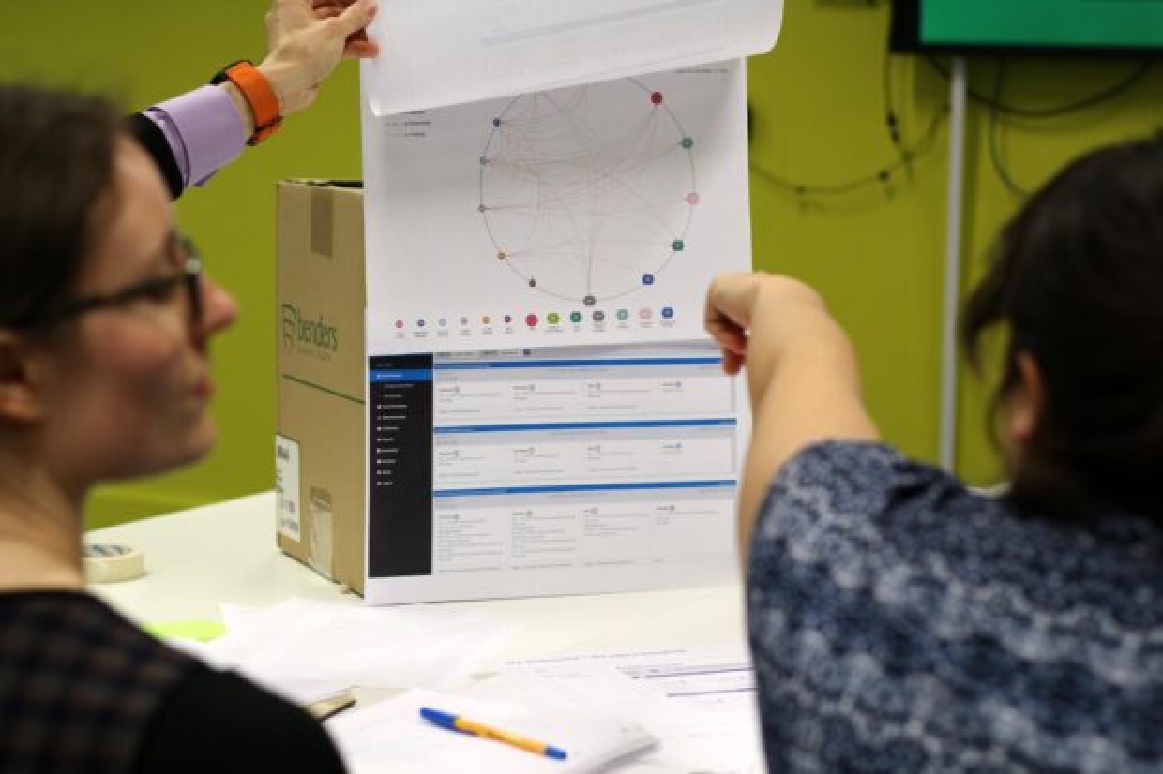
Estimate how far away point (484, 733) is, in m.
1.850
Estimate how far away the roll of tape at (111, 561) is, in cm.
216.4
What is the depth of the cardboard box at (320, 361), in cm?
216.3
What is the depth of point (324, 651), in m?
2.019
